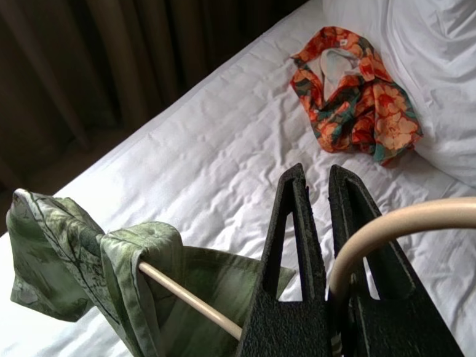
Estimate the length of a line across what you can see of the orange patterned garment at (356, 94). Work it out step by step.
True size ≈ 22.3 cm
Edge pixels: (311, 123), (388, 75)
Size in the image = √((388 − 311)² + (123 − 75)²) = 91 px
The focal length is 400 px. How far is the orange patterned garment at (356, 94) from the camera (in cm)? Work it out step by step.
Distance = focal length × true size ÷ size in the image = 400 × 22.3 ÷ 91 = 98.0 cm
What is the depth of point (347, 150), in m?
0.987
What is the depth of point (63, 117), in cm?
177.9
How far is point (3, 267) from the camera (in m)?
0.754
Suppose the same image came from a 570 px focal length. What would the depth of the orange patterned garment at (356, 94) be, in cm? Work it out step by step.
Distance = focal length × true size ÷ size in the image = 570 × 22.3 ÷ 91 = 139.7 cm
